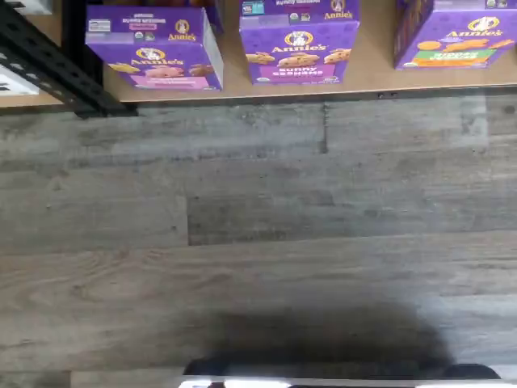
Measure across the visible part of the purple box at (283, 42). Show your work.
True span ≈ 13.6 cm
Edges: (242, 42), (353, 42)
Span in pixels = 353 - 242 = 111 px
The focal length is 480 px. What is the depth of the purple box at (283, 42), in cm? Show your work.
Depth = focal length × true span / span in pixels = 480 × 13.6 / 111 = 58.8 cm
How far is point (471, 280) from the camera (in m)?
0.781
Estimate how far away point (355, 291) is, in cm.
78.8
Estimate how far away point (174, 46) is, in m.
0.573
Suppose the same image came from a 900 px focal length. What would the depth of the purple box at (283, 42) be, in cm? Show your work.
Depth = focal length × true span / span in pixels = 900 × 13.6 / 111 = 110.3 cm
